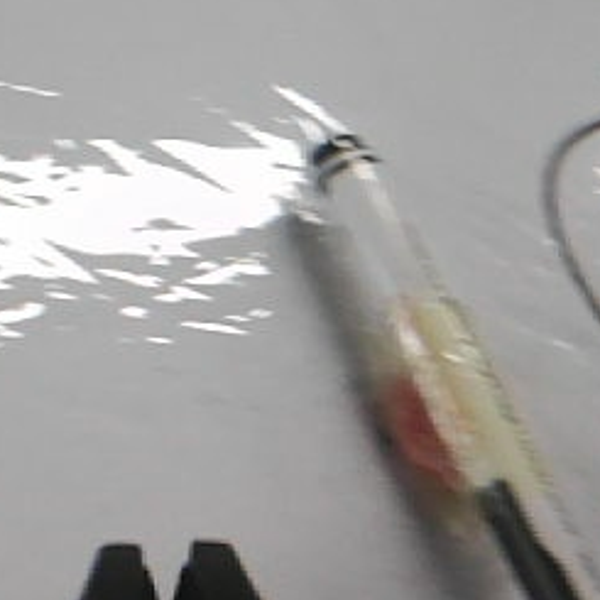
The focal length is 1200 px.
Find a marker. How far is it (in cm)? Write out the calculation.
Position in the image: (459, 434)
Edges: (424, 488), (528, 433)
Size in the image = √((528 - 424)² + (488 - 433)²) = 118 px
Physical size ≈ 2.4 cm
Distance = focal length × physical size / size in the image = 1200 × 2.4 / 118 = 24.4 cm
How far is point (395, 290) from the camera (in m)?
0.253
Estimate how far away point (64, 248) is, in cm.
24.6
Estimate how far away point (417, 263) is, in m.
0.251
